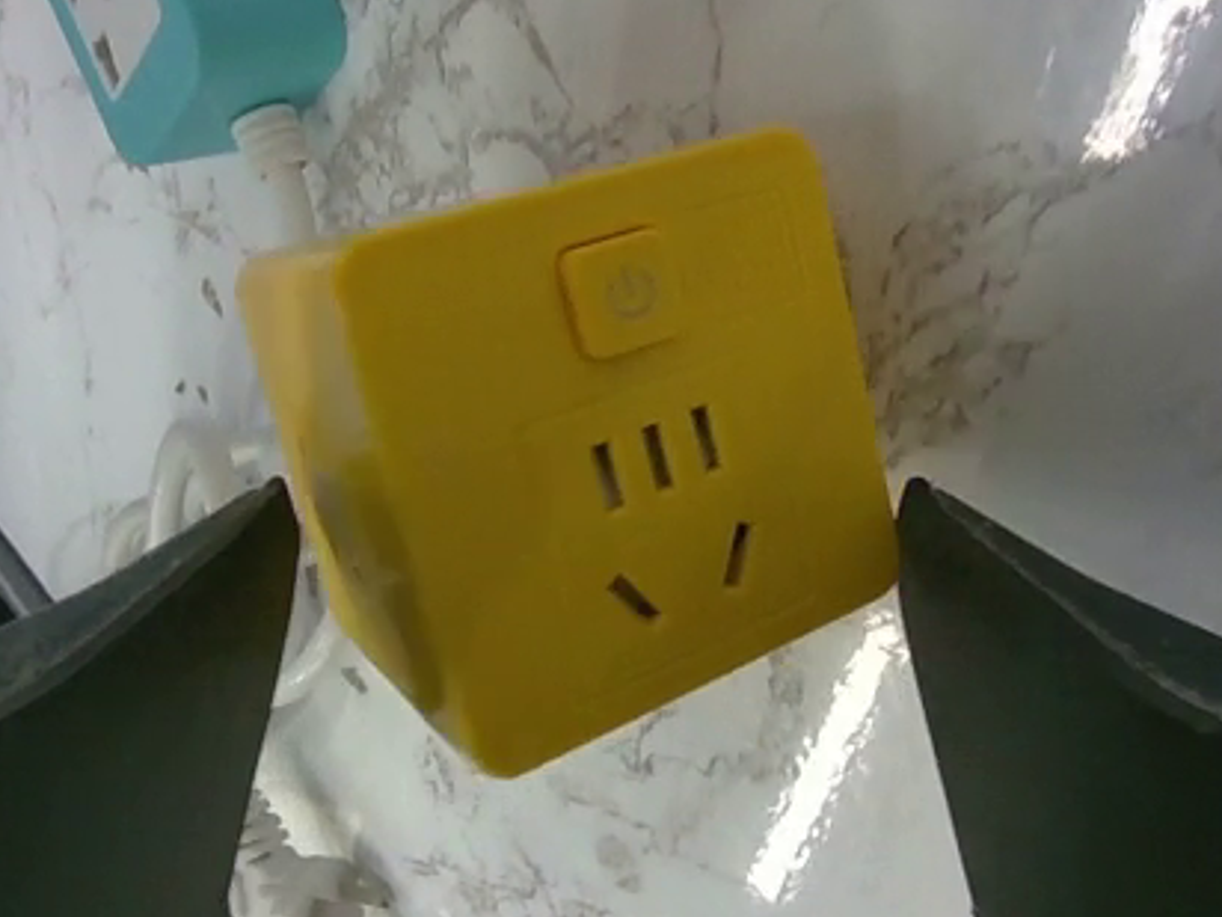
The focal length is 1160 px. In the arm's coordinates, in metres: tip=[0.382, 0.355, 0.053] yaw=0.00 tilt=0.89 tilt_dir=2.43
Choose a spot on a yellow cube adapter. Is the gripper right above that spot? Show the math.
Yellow cube adapter: at (570, 405)
Going straight down, the gripper lands at: (593, 517)
Offset right in the picture ~ 0.015 m
Offset up in the picture ~ 0.025 m
Picture right, in the arm's axes = (cos(yaw), sin(yaw)) = (cos(0.00), sin(0.00)) = (1.000, 0.000)
Picture up, in the arm's axes = (-sin(yaw), cos(yaw)) = (0.000, 1.000)
Move = offset right * picture right + offset up * picture up = 0.015 * (1.000, 0.000) + 0.025 * (0.000, 1.000) = (0.015, 0.025) m
Goal = tip + move = (0.382, 0.355) + (0.015, 0.025) = (0.397, 0.380) m
Distance to move = sqrt(0.015**2 + 0.025**2) = 0.029 m
Lined up (within 0.02 m)? 0.029 >= 0.02, so no
